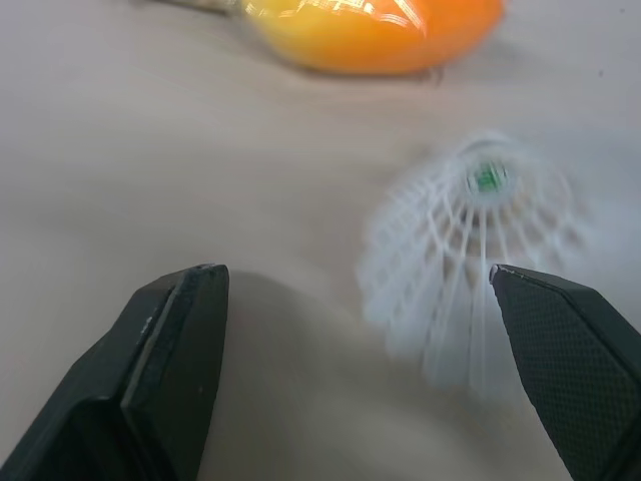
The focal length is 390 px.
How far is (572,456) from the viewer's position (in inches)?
2.71

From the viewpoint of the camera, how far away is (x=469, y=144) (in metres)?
0.144

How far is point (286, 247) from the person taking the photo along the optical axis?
11.6 cm

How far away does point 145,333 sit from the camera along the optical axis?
6.3cm

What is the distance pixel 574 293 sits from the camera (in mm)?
74

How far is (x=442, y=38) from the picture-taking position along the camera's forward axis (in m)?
0.159

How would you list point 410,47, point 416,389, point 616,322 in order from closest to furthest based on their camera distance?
point 616,322, point 416,389, point 410,47

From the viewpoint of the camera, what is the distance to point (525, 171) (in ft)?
0.436

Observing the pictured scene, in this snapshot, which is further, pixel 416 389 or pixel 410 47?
pixel 410 47

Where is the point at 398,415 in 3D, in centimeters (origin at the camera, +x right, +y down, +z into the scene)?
(1.7, 4.0, 9.0)

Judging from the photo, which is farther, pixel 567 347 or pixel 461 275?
pixel 461 275

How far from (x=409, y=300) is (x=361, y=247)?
2.1 cm

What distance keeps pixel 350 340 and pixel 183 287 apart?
4.6 centimetres

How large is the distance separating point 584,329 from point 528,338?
1.9cm

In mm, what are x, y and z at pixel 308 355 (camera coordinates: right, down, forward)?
(-3, 28, 97)

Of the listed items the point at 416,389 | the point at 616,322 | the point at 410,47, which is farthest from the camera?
the point at 410,47

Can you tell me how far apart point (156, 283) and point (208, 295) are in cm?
1.1

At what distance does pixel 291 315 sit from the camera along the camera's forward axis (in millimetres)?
104

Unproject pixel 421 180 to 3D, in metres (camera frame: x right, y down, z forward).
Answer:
(0.033, -0.020, 0.132)

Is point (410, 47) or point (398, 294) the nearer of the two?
point (398, 294)

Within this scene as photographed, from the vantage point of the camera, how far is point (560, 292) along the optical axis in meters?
0.075
